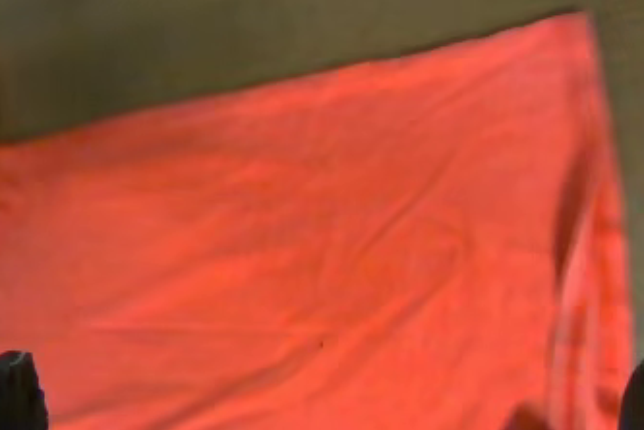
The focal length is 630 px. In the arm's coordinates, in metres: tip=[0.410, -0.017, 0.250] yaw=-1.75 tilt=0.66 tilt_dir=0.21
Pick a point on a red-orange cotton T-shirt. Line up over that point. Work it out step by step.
Red-orange cotton T-shirt: pixel (296, 266)
Spot straight below the gripper: (468, 300)
Gap right in the picture ≈ -0.099 m
Gap up in the picture ≈ 0.018 m
Picture right, in the arm's axes = (cos(yaw), sin(yaw)) = (cos(-1.75), sin(-1.75)) = (-0.178, -0.984)
Picture up, in the arm's axes = (-sin(yaw), cos(yaw)) = (0.984, -0.178)
Move = gap right × picture right + gap up × picture up = -0.099 × (-0.178, -0.984) + 0.018 × (0.984, -0.178) = (0.035, 0.094) m
New position = tip + move = (0.410, -0.017) + (0.035, 0.094) = (0.445, 0.077) m
Distance to move = √(0.035² + 0.094²) = 0.100 m
Lined up to begin with (within 0.02 m)? 0.100 ≥ 0.02, so no
